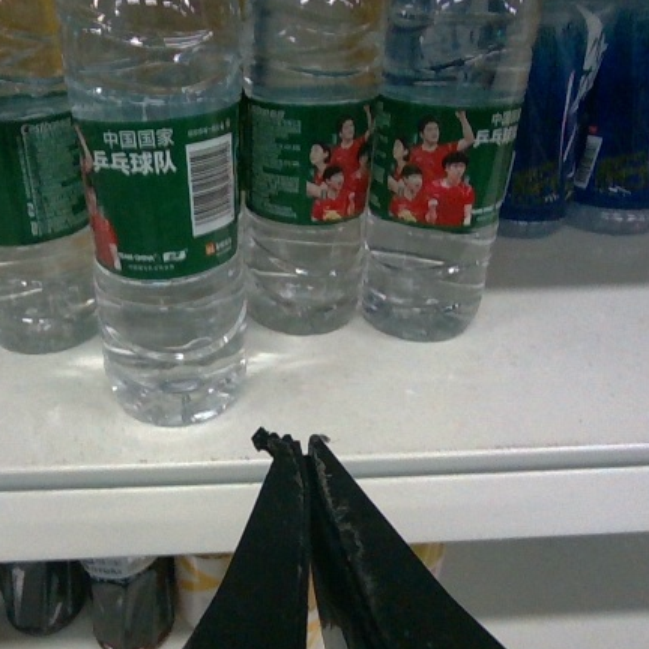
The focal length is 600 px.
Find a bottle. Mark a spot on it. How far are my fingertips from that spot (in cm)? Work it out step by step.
Where the fingertips would meet: at (294, 454), depth: about 10.1 cm
Bottle: at (464, 12), depth: about 23.6 cm
Forward = object depth - fingertip depth = 23.6 - 10.1 = 13.5 cm
Right of the fingertips: about 7.9 cm
Down from the fingertips: about -14.3 cm
Straight-line distance = sqrt(forward^2 + right^2 + down^2) = sqrt(13.5^2 + 7.9^2 + (-14.3)^2) = 21.2 cm
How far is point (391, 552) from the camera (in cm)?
7.2
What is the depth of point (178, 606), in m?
0.47
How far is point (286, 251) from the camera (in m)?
0.29
